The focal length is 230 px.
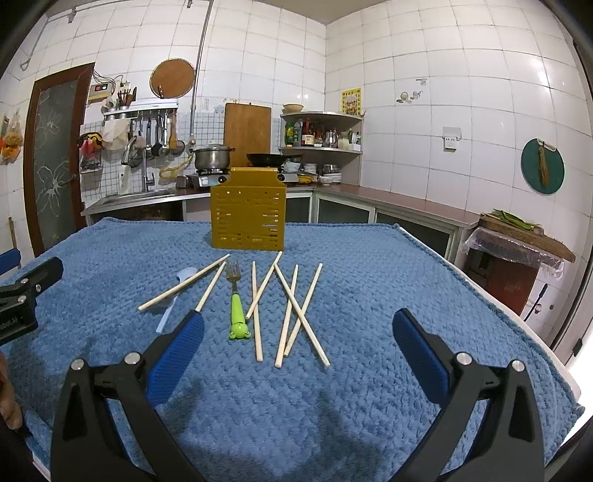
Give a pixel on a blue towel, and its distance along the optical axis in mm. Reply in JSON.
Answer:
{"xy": [370, 282], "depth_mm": 362}

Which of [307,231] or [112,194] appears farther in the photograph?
[112,194]

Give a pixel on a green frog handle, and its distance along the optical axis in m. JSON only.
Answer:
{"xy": [236, 304], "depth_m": 0.275}

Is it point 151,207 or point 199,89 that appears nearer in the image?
point 151,207

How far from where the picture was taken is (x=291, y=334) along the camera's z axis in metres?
0.237

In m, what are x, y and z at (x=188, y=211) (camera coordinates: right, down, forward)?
(-0.622, -0.185, 1.196)

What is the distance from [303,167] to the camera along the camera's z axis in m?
2.064

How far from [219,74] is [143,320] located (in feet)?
6.481

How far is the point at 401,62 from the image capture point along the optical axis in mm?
1294

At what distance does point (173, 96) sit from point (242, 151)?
0.773 m

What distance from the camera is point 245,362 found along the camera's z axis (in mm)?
197

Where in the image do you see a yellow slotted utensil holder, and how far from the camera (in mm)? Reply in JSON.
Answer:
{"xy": [247, 219], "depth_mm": 445}

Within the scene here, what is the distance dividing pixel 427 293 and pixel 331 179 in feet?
5.679

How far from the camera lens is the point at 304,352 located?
0.217 meters

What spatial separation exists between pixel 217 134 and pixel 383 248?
1664mm

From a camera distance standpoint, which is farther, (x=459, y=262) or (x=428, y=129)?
(x=428, y=129)

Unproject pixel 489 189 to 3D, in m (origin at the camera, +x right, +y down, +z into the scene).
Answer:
(1.249, -0.350, 1.061)

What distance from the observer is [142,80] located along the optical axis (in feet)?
3.582

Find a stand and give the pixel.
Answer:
(503, 276)

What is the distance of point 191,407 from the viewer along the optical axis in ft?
0.453

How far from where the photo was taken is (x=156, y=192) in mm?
1290

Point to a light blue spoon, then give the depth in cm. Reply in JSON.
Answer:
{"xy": [174, 296], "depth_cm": 28.1}
